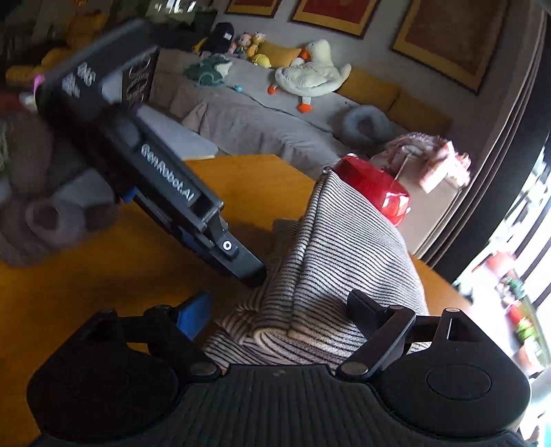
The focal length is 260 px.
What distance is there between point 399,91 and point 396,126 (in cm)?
29.0

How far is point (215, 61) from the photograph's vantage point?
5.778ft

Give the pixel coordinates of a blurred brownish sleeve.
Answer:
[40,206]

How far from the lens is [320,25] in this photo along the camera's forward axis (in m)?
1.511

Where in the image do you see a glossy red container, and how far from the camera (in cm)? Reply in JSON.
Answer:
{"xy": [374, 192], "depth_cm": 62.0}

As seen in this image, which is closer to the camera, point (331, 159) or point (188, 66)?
point (331, 159)

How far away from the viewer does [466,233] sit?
1112mm

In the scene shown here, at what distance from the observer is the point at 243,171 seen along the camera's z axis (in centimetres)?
42.1

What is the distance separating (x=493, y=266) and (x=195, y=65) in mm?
3977

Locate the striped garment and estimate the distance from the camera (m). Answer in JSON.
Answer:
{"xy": [343, 261], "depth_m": 0.151}

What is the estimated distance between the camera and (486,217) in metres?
1.031

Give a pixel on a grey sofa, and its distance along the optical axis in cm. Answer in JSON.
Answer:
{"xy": [259, 120], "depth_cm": 118.1}

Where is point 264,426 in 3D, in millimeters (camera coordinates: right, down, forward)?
(-3, 38, 40)

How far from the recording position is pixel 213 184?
0.349 meters

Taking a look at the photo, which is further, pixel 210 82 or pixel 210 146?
pixel 210 82

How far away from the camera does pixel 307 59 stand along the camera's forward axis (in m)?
1.640

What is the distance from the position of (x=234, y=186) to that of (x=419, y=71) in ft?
5.520

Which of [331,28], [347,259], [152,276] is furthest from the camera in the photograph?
[331,28]

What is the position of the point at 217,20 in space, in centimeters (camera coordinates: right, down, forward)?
(-64.6, -227.2, 198.0)

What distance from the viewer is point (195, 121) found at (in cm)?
132.2

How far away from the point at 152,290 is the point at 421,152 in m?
0.936
